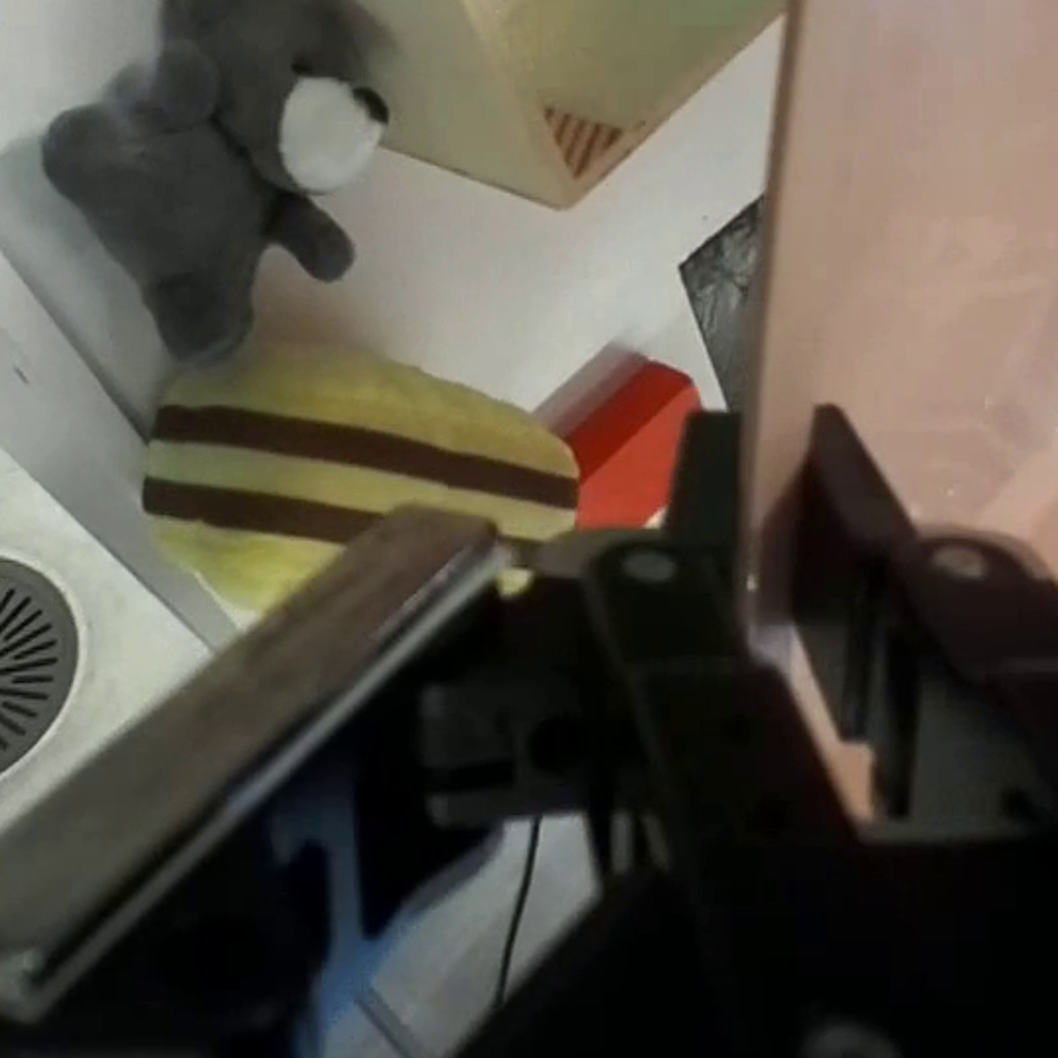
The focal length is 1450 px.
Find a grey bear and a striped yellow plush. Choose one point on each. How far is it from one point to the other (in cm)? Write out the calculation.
Grey bear: pixel (235, 127), depth ≈ 24.5 cm
Striped yellow plush: pixel (314, 439), depth ≈ 25.3 cm
Difference across the image ≈ 5.5 cm
Depth difference = 25.3 - 24.5 = 0.8 cm
Straight-line distance = √(difference across the image² + depth difference²) = √(5.5² + 0.8²) = 5.6 cm
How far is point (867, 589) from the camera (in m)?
0.14
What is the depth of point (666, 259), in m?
0.36
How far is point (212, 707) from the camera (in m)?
0.10
